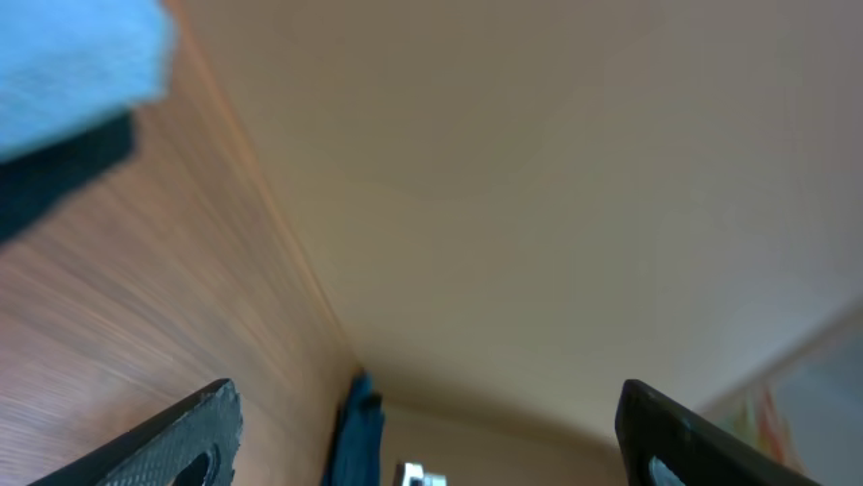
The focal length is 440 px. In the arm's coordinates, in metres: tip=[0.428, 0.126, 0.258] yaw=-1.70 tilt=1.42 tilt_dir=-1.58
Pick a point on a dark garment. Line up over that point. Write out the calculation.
Dark garment: pixel (51, 170)
Going straight down, the gripper lands: left of the picture
Error right in the picture ≈ 0.132 m
Error up in the picture ≈ 0.020 m
Picture right, in the arm's axes = (cos(yaw), sin(yaw)) = (cos(-1.70), sin(-1.70)) = (-0.129, -0.992)
Picture up, in the arm's axes = (-sin(yaw), cos(yaw)) = (0.992, -0.129)
Move = error right × picture right + error up × picture up = 0.132 × (-0.129, -0.992) + 0.020 × (0.992, -0.129) = (0.003, -0.134) m
Goal = tip + move = (0.428, 0.126) + (0.003, -0.134) = (0.431, -0.008) m
Distance to move = √(0.003² + (-0.134)²) = 0.134 m
Lined up already (within 0.02 m)? 0.134 ≥ 0.02, so no
